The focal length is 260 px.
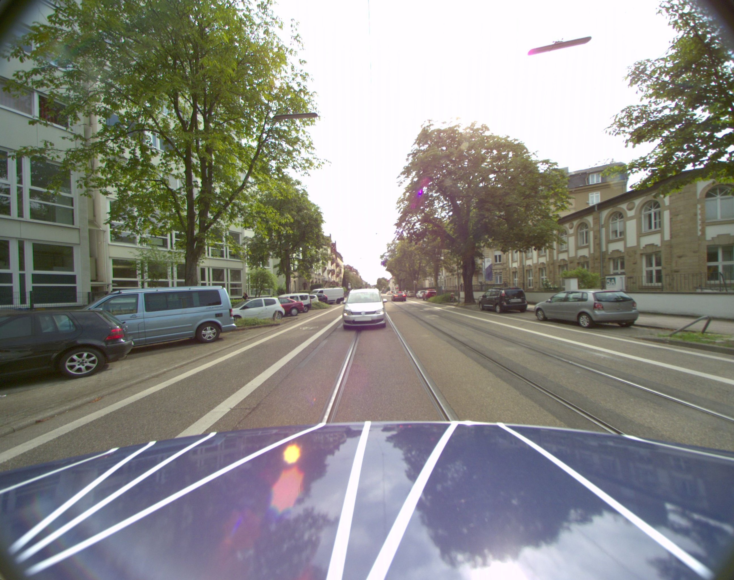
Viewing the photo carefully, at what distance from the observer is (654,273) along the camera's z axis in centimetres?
1744

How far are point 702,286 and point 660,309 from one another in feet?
26.0

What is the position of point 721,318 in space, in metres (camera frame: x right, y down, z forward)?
(12.92, 0.94, 9.43)

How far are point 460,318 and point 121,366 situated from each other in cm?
1387

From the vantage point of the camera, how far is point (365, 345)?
796cm

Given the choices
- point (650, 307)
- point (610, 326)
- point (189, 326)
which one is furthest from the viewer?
point (650, 307)

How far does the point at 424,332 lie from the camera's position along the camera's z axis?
9.93m

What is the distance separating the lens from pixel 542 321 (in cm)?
1205

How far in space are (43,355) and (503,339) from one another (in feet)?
36.4

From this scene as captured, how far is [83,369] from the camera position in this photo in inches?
210

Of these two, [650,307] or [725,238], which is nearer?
[650,307]

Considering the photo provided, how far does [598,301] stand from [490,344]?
5.34 meters

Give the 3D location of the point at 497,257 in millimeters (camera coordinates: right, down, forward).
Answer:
(25464, -7012, 50831)

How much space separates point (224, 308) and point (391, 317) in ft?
30.5

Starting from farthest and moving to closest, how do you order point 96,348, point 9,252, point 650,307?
point 9,252 > point 650,307 > point 96,348

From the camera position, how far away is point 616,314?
903 centimetres

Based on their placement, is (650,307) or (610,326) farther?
(650,307)

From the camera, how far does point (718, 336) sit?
7.66m

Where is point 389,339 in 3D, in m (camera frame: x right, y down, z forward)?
(0.72, 1.59, 8.82)

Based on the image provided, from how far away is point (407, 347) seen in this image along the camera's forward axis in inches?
296

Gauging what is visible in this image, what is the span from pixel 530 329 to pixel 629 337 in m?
2.78

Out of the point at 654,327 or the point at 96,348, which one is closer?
the point at 96,348

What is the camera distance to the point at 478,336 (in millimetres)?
8941
